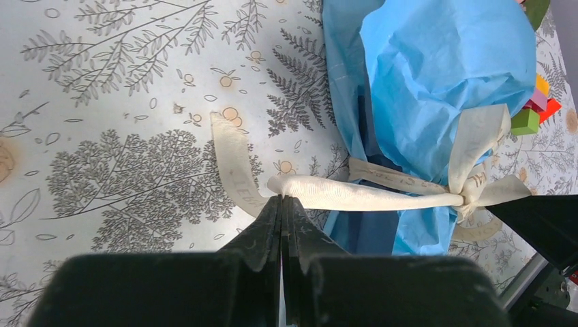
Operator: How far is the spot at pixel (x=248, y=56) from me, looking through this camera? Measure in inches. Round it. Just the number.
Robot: 9
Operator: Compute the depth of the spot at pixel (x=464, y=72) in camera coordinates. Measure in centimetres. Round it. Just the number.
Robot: 20
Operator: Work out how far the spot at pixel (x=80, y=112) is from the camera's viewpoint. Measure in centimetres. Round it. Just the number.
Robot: 18
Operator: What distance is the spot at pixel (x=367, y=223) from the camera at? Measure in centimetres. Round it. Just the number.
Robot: 20
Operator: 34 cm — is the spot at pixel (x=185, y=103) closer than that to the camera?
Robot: Yep
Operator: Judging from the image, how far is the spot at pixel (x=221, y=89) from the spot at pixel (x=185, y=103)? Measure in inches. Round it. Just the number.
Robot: 1
